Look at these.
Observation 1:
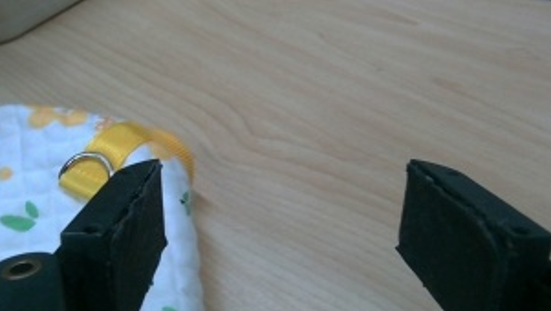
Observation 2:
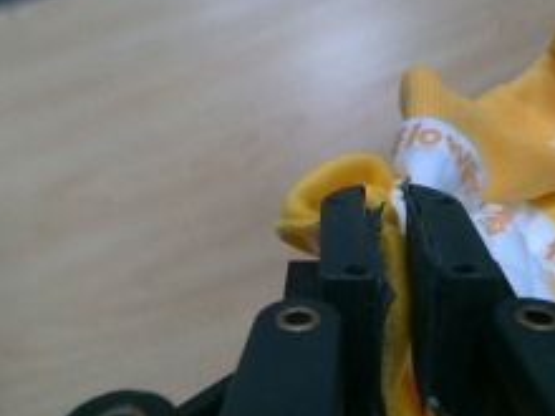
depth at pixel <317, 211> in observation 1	21.1 cm.
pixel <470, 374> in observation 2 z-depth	7.4 cm.
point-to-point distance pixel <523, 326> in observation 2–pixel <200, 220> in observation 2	18.3 cm.
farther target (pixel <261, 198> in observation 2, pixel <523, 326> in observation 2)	Pixel <261, 198> in observation 2.
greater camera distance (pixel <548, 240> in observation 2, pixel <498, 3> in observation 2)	Pixel <498, 3> in observation 2.
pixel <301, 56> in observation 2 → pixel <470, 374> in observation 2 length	25.4 cm.
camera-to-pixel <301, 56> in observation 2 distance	30.4 cm.
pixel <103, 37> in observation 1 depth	31.9 cm.
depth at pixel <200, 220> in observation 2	23.6 cm.
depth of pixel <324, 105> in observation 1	26.0 cm.
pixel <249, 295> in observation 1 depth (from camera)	18.4 cm.
